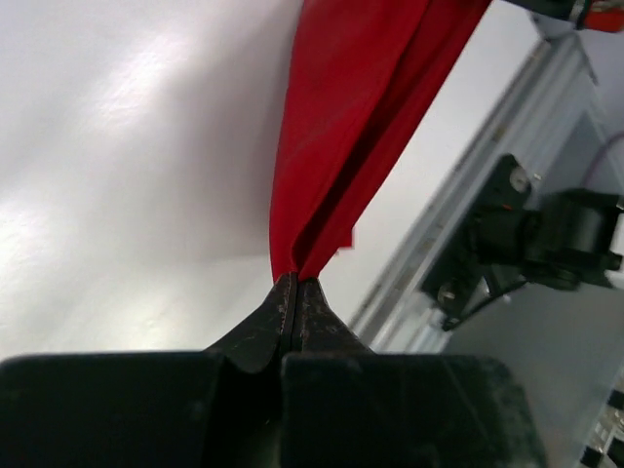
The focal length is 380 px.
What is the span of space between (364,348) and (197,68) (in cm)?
26.5

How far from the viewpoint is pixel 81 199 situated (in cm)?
25.1

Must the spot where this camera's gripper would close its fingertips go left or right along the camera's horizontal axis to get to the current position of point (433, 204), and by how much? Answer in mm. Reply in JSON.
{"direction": "right", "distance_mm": 133}

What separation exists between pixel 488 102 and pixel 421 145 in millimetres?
115

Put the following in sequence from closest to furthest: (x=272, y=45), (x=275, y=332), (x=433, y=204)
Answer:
(x=275, y=332), (x=272, y=45), (x=433, y=204)

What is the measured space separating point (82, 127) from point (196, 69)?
0.088 meters

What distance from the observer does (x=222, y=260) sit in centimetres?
30.2

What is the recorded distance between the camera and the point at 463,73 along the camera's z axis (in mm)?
408

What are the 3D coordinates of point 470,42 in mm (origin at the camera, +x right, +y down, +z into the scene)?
(168, -213, 409)

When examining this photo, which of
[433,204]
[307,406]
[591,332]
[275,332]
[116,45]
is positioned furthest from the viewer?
[591,332]

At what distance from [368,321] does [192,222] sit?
0.644ft

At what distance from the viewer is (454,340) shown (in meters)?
0.444

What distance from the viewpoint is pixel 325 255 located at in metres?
0.140

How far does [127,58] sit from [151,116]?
40 mm

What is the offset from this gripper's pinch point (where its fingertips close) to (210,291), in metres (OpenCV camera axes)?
(-0.076, 0.024, 0.150)

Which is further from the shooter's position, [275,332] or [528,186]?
[528,186]

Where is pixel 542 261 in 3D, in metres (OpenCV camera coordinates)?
(0.203, 0.020, 0.338)

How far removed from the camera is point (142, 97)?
0.263 meters

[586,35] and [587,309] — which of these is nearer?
[586,35]

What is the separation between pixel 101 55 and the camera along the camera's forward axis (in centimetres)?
24.8

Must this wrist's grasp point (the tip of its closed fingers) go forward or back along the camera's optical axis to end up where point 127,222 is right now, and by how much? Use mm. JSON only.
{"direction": "forward", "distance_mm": 116}

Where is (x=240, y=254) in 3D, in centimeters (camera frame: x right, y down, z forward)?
(-6.0, 1.2, 30.8)

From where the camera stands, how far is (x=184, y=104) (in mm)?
276

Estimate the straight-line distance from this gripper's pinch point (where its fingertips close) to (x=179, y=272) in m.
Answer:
0.167

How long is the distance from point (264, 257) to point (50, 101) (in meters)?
0.181

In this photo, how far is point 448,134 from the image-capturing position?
1.337 feet

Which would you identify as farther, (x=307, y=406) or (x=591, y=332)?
(x=591, y=332)
